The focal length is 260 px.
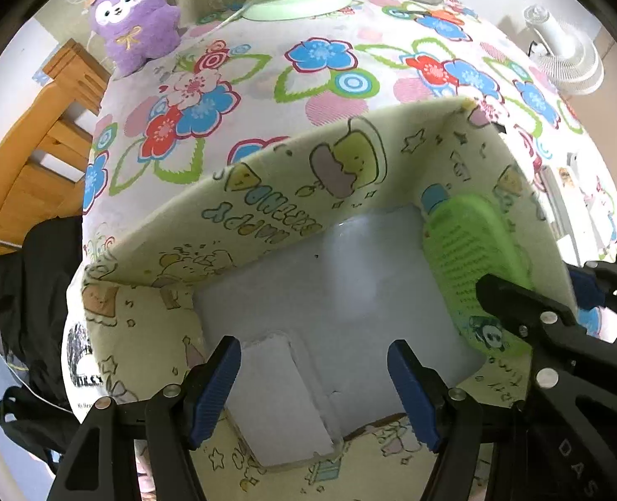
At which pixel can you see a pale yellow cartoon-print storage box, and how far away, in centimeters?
[267,191], 9.4 centimeters

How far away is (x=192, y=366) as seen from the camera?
0.415 ft

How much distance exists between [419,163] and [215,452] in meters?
0.184

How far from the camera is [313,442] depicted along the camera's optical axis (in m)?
0.112

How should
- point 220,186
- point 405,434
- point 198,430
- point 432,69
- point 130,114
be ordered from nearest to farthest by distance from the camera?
point 198,430 < point 220,186 < point 405,434 < point 432,69 < point 130,114

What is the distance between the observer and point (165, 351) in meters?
0.112

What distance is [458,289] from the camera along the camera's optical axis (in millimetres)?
125

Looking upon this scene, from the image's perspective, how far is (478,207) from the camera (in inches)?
3.73

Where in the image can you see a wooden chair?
(31, 166)

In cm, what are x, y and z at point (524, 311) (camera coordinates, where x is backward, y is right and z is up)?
(-6.7, 8.0, -2.0)

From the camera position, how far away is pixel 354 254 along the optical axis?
0.163 m

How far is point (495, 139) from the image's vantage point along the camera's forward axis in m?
0.078

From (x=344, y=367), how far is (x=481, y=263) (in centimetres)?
10.3

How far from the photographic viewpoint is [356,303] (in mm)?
156

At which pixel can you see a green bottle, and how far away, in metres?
[471, 254], 0.105 metres

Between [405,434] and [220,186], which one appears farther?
[405,434]

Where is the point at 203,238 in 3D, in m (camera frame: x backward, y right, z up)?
(-0.101, -0.044, 0.006)

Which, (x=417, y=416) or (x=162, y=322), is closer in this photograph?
(x=417, y=416)

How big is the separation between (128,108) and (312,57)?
0.249 metres

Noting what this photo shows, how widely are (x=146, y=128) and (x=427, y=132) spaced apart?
0.932 feet
